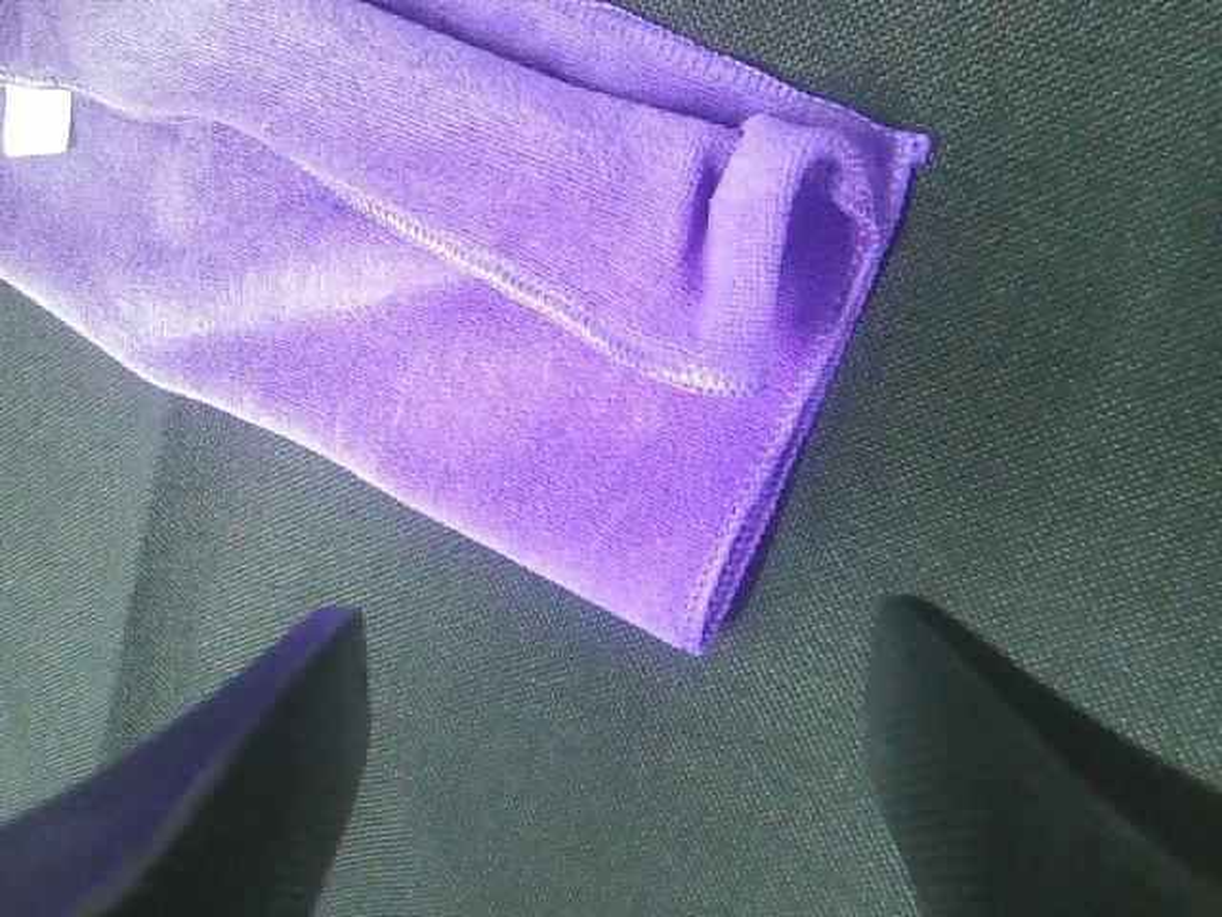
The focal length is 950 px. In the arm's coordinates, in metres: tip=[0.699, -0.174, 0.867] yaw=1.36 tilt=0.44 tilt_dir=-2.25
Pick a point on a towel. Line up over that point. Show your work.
Towel: at (531, 258)
Spot straight below the gripper: (784, 487)
Gap right in the picture ≈ -0.057 m
Gap up in the picture ≈ 0.051 m
Picture right, in the arm's axes = (cos(yaw), sin(yaw)) = (cos(1.36), sin(1.36)) = (0.209, 0.978)
Picture up, in the arm's axes = (-sin(yaw), cos(yaw)) = (-0.978, 0.209)
Move = gap right × picture right + gap up × picture up = -0.057 × (0.209, 0.978) + 0.051 × (-0.978, 0.209) = (-0.062, -0.045) m
New position = tip + move = (0.699, -0.174) + (-0.062, -0.045) = (0.637, -0.219) m
Distance to move = √((-0.062)² + (-0.045)²) = 0.077 m
Lined up before the move (within 0.02 m)? 0.077 ≥ 0.02, so no
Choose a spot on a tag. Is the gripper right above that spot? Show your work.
Tag: at (35, 113)
Spot straight below the gripper: (784, 487)
Gap right in the picture ≈ -0.211 m
Gap up in the picture ≈ 0.090 m
Picture right, in the arm's axes = (cos(yaw), sin(yaw)) = (cos(1.36), sin(1.36)) = (0.209, 0.978)
Picture up, in the arm's axes = (-sin(yaw), cos(yaw)) = (-0.978, 0.209)
Move = gap right × picture right + gap up × picture up = -0.211 × (0.209, 0.978) + 0.090 × (-0.978, 0.209) = (-0.132, -0.188) m
New position = tip + move = (0.699, -0.174) + (-0.132, -0.188) = (0.567, -0.362) m
Distance to move = √((-0.132)² + (-0.188)²) = 0.230 m
Lined up (within 0.02 m)? 0.230 ≥ 0.02, so no
